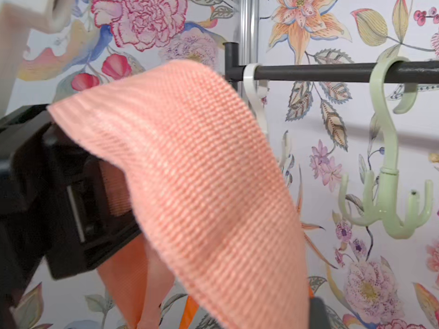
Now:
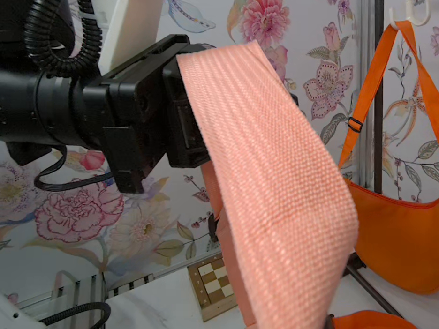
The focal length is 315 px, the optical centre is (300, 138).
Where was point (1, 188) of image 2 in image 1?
out of view
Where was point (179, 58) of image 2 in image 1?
moved
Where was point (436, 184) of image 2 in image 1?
out of view
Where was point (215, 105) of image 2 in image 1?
moved
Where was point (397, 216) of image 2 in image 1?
out of view
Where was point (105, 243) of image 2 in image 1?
out of view
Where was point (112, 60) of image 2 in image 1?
moved
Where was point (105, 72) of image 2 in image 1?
moved
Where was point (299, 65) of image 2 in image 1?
hidden
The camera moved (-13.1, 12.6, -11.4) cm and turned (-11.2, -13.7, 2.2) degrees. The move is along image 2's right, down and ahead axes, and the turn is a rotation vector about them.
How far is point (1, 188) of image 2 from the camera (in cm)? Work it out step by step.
In image 1: out of view, so can't triangulate
Depth ≈ 57.7 cm
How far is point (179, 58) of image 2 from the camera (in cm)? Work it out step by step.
In image 1: it moved, so can't triangulate
Depth ≈ 17.9 cm
